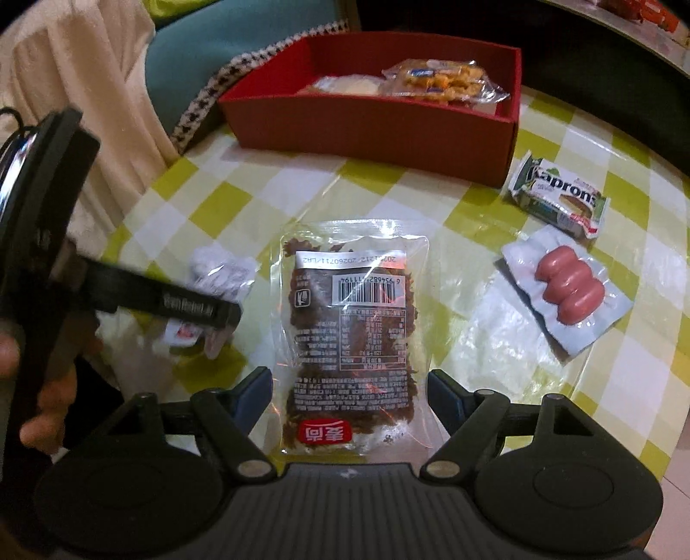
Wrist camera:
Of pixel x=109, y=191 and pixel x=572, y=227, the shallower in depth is pixel x=572, y=227.
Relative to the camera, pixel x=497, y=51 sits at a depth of 9.9 inches.
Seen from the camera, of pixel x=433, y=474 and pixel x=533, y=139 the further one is pixel x=533, y=139.
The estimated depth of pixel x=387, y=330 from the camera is 5.7 inches.
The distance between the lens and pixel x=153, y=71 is 9.7 inches.
